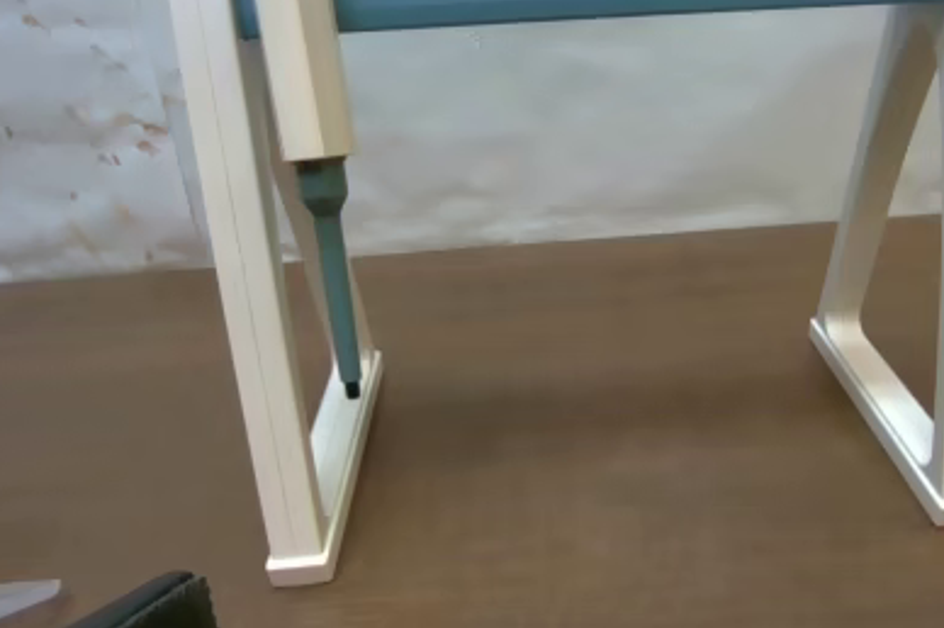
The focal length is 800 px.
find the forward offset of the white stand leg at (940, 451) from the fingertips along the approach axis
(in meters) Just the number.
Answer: 0.208
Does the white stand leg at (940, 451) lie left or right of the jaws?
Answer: right
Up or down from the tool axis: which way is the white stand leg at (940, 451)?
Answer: down
